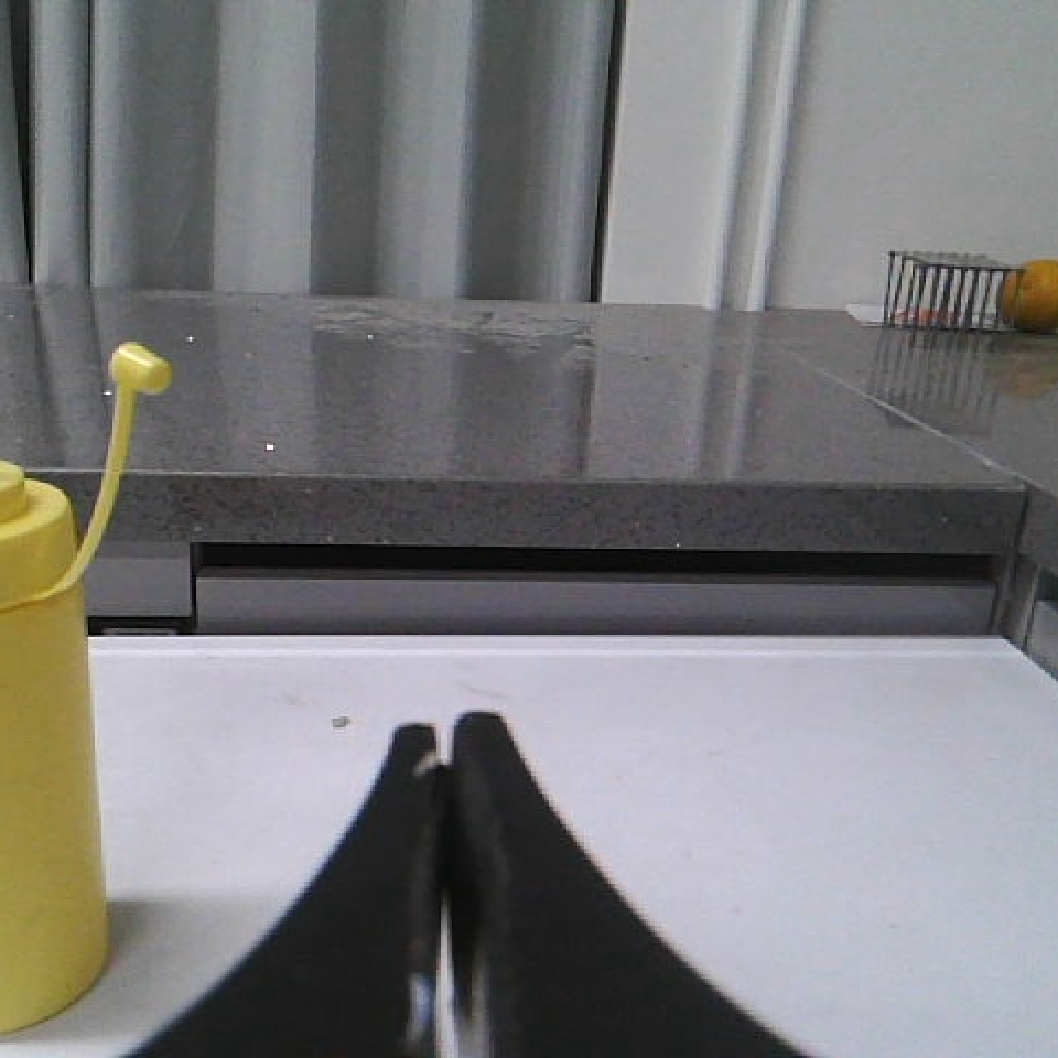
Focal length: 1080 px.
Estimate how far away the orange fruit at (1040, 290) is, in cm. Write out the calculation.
Physical size ≈ 6.7 cm
Opposite edges: (1040, 261), (1040, 331)
Apparent size = 331 - 261 = 70 px
Depth = focal length · physical size / apparent size = 1080 · 6.7 / 70 = 103.4 cm
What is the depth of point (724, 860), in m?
0.429
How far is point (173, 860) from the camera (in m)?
0.418
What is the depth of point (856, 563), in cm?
62.9
